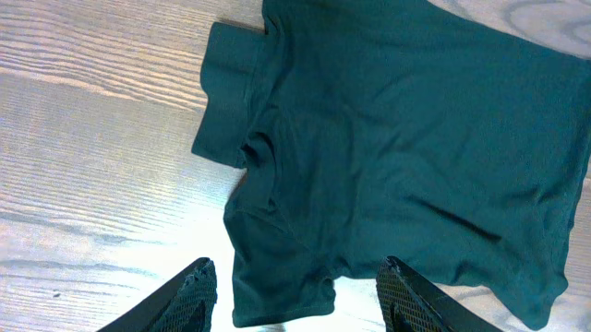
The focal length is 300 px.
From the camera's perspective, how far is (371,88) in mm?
442

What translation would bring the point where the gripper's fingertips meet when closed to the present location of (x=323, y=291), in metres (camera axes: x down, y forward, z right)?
(0.146, 0.331, 0.039)

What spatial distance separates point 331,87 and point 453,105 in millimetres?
191

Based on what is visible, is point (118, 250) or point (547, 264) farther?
point (547, 264)

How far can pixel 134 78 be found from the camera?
41.4cm

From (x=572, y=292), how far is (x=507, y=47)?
0.405 metres

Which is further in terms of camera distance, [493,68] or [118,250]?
[493,68]

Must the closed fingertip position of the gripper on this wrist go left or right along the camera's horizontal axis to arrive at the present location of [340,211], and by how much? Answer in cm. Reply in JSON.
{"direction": "right", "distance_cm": 6.4}

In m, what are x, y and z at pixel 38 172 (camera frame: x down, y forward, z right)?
(0.009, 0.403, -0.352)

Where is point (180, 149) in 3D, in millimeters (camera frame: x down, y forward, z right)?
(-23, 421, -164)

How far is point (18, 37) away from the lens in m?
0.400

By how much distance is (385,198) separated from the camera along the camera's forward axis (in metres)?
0.444

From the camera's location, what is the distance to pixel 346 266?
0.436m

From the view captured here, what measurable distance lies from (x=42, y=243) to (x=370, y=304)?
472mm

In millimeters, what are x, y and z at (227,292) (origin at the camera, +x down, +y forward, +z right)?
(182, 428, -99)

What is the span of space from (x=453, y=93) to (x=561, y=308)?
38.6 cm

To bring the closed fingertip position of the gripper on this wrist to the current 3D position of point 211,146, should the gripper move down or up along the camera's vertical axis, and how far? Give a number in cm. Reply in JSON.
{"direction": "up", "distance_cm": 6.1}

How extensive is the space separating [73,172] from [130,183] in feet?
0.255

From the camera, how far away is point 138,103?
0.415m

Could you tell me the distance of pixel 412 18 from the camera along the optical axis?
1.463 feet

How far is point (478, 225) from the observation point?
45.7cm

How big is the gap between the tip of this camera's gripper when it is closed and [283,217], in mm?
335

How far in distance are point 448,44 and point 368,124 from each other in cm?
17.5

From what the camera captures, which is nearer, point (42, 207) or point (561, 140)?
point (42, 207)

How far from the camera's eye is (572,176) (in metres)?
0.470
